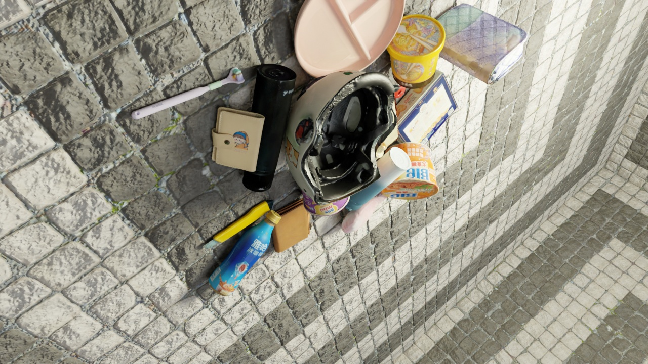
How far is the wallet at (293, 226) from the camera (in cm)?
112.6
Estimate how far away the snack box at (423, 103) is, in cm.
119.4
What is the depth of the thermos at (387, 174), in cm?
114.3
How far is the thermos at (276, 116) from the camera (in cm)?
87.1
